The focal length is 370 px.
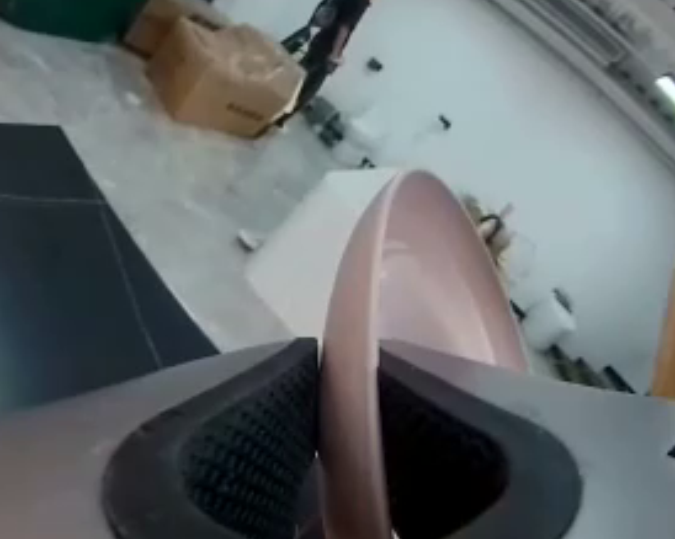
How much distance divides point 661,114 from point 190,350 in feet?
16.48

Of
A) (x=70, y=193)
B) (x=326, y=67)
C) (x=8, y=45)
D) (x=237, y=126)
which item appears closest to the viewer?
(x=70, y=193)

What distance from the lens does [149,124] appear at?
1736mm

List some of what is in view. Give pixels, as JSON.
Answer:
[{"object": "plate", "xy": [392, 321]}]

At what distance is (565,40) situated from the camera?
300.8 centimetres

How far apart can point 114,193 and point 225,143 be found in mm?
1071

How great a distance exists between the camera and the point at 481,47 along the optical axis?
140.31 inches

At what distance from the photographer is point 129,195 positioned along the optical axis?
1.35m

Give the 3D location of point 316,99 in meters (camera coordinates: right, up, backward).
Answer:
(-0.242, 1.973, -4.056)

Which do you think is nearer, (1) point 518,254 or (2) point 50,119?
(2) point 50,119

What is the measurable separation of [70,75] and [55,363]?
1984 millimetres

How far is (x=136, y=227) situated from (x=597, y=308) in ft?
15.61

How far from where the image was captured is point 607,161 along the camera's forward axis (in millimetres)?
3560

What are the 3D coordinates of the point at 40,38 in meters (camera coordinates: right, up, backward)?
(-1.628, 1.135, -1.414)

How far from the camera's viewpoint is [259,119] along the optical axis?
237.3 cm

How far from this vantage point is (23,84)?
118.8 centimetres

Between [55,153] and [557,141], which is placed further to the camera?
[557,141]

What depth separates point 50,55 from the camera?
142.0 centimetres
